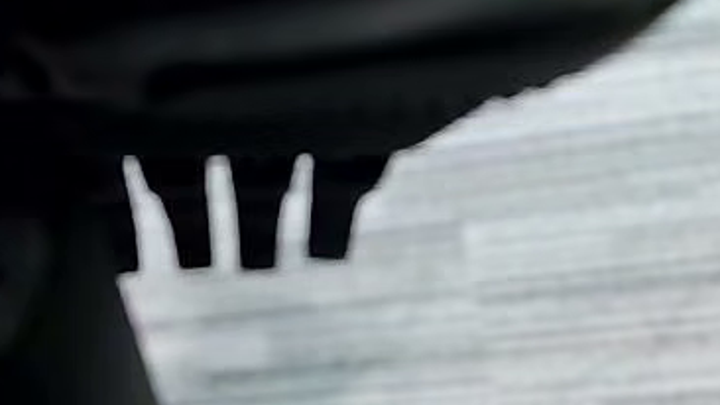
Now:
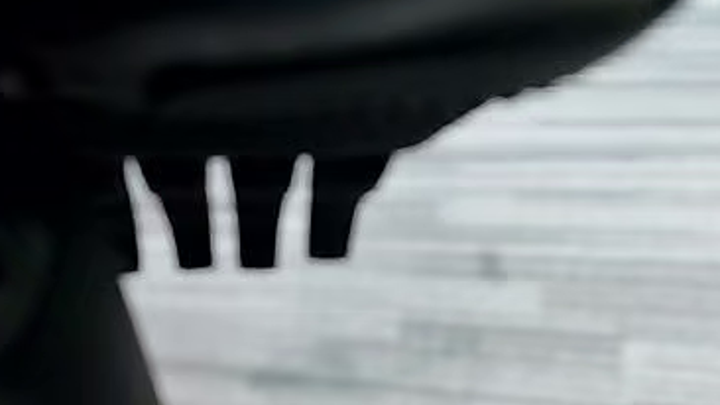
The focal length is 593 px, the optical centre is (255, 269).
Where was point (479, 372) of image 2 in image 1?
[336, 282]
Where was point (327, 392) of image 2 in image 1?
[194, 332]
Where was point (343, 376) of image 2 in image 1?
[207, 313]
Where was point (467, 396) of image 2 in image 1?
[328, 307]
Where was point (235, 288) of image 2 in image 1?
hidden
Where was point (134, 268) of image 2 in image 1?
on the gripper
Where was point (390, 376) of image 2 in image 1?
[253, 304]
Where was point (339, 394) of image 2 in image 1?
[206, 332]
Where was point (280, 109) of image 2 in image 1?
on the gripper
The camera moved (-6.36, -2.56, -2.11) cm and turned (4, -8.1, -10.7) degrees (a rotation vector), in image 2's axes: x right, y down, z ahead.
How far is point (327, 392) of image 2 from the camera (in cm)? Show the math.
Match in image 1: (194, 332)
Lens distortion: small
Without the rotation = (194, 332) rotated by (-4, 8.1, 10.7) degrees = (263, 369)
Disparity in x = 263 - 327 = -64 px
Pixels from centre = 263 - 255 = 8 px
Depth = (focal length * move right - pixels from centre * move ahead) / disparity = (593 * (-6.36) - 8 * (-2.11)) / (-64) = (-3771.48 - (-16.88)) / (-64) = -3754.6 / (-64) = 58.7 cm
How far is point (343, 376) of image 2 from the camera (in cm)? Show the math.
Match in image 1: (207, 313)
Lens distortion: small
Without the rotation = (207, 313) rotated by (-4, 8.1, 10.7) degrees = (279, 353)
Disparity in x = 279 - 343 = -64 px
Pixels from centre = 279 - 255 = 24 px
Depth = (focal length * move right - pixels from centre * move ahead) / disparity = (593 * (-6.36) - 24 * (-2.11)) / (-64) = (-3771.48 - (-50.64)) / (-64) = -3720.84 / (-64) = 58.1 cm
